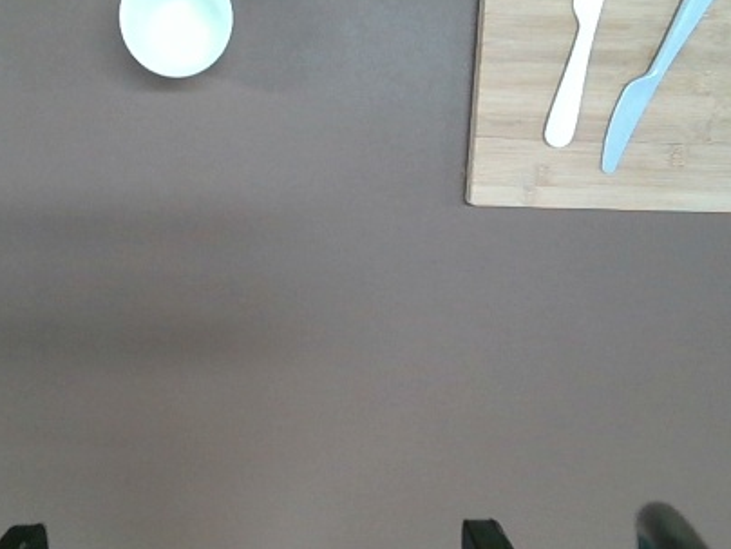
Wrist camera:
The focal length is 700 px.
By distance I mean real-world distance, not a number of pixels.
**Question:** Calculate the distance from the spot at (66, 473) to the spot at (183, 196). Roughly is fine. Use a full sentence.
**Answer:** A straight line from the spot at (66, 473) to the spot at (183, 196) would be 11 inches long.

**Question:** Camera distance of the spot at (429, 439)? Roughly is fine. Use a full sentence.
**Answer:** The depth of the spot at (429, 439) is 25 inches.

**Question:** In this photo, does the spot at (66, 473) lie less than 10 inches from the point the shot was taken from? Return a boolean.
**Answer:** False

